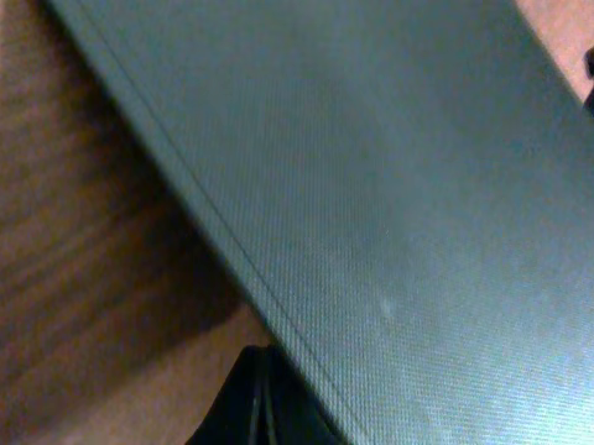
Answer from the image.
**Guess how far the spot at pixel [449, 84] is from the lens. (Unit: cm) Use a full sentence.**
The spot at pixel [449, 84] is at a depth of 14.5 cm.

**Distance of the spot at pixel [68, 165] from the lens, in cm? Use a full sentence.**
The depth of the spot at pixel [68, 165] is 7.6 cm.

**Is the spot at pixel [446, 55] more distant from the camera than 9 cm? Return a boolean.**
True

**distance the spot at pixel [343, 108] and the spot at pixel [446, 55]
(Unit: cm) Use a full sentence.**
Between the spot at pixel [343, 108] and the spot at pixel [446, 55], the distance is 6.2 cm.

**How far is the spot at pixel [343, 108] from me, looking through this camera, in cm? Use a full sentence.**
Looking through the camera, the spot at pixel [343, 108] is about 11.2 cm away.

